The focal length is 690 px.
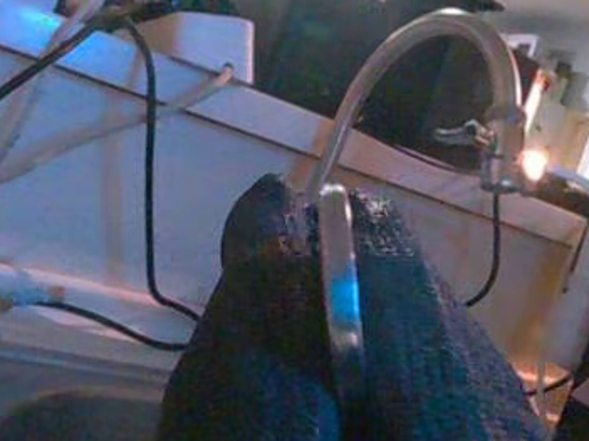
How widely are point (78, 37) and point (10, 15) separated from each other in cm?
5.0

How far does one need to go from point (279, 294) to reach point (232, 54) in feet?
1.578

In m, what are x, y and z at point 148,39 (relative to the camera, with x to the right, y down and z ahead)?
(-0.118, -0.145, 0.531)

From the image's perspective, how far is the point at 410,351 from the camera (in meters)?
0.064

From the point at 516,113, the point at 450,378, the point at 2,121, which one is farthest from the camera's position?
the point at 2,121

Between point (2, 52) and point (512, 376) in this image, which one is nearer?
point (512, 376)

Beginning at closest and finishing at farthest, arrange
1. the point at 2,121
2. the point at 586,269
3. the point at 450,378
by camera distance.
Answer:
the point at 450,378 < the point at 2,121 < the point at 586,269

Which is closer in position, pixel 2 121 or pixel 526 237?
pixel 2 121

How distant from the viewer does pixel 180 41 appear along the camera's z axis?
51.4 centimetres

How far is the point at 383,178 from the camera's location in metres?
0.642

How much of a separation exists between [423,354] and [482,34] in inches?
16.89

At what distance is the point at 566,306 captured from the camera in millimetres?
695

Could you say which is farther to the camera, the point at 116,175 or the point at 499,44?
the point at 116,175

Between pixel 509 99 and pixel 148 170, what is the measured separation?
0.817 ft

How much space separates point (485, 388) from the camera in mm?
62

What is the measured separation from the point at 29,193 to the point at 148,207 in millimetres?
112

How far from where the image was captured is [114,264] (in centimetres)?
57.3

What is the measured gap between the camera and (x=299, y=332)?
65 mm

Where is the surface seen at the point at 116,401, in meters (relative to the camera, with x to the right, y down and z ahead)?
(-0.130, 0.132, 0.491)

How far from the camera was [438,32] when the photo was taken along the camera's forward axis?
0.485m

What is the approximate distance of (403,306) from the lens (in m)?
0.068

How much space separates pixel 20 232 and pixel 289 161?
24.3 centimetres

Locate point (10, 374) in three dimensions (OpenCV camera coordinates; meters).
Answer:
(-0.191, 0.104, 0.450)
